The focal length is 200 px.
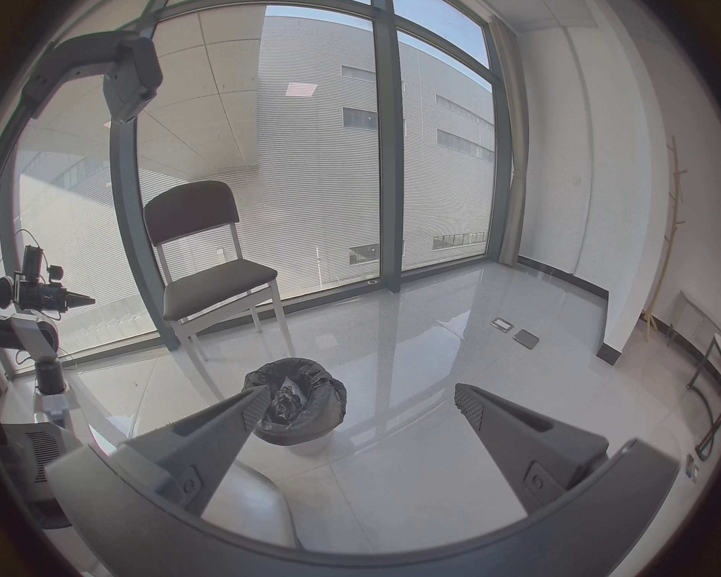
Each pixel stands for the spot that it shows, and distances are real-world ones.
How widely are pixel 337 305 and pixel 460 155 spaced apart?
5.417ft

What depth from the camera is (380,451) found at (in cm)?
48.7

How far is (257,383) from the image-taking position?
0.46 meters

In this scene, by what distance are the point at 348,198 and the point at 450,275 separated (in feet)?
3.64

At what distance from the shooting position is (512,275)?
167.4cm

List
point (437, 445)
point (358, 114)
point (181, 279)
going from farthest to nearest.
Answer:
point (358, 114) > point (181, 279) > point (437, 445)

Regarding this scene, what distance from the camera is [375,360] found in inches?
32.92

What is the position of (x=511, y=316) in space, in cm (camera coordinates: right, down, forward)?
(96.9, 17.6, 107.2)

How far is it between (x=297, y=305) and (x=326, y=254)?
0.37 meters

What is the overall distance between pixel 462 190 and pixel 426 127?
66.2 cm

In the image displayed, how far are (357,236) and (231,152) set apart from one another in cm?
89.8

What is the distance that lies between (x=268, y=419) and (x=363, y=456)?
0.32 meters

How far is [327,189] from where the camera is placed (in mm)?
1095

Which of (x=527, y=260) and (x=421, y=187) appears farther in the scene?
(x=527, y=260)

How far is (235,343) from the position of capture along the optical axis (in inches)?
36.56

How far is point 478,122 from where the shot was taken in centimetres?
138.3

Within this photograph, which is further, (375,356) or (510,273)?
(510,273)

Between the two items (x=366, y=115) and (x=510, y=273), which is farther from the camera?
(x=510, y=273)

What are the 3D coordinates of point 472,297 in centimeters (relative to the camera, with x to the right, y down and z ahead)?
(81.4, 6.1, 131.5)

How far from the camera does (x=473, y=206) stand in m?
1.73

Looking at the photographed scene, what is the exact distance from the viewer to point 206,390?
0.64 metres

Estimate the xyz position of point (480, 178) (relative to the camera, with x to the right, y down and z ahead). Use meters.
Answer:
(1.213, -1.108, 1.649)

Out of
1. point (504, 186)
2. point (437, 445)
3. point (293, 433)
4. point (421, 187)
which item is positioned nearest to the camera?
point (293, 433)
